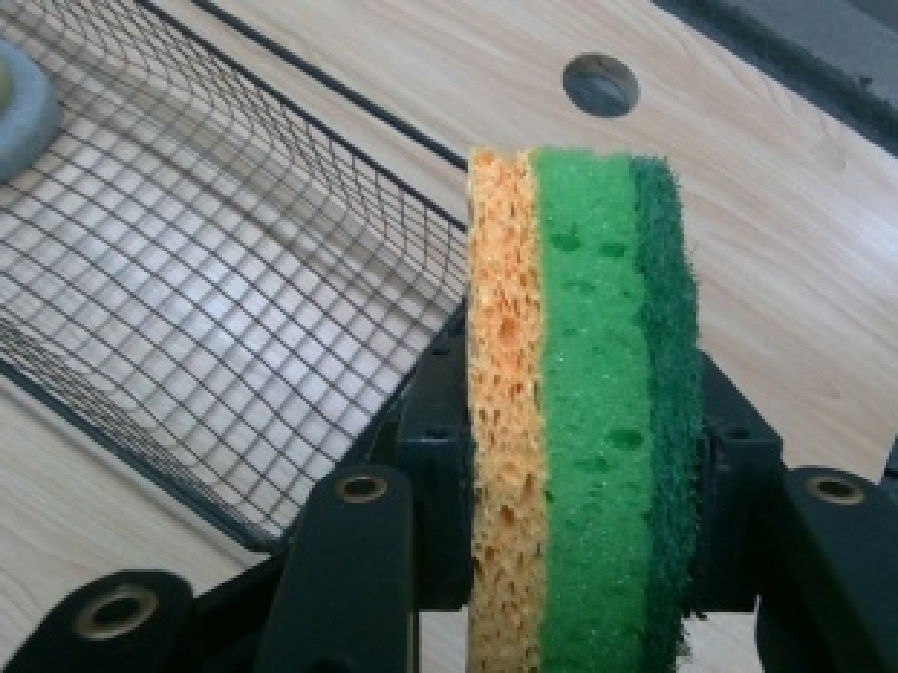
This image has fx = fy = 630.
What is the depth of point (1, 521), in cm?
25.9
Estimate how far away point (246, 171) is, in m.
0.327
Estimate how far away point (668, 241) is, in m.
0.078
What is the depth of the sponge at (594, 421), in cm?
7.6
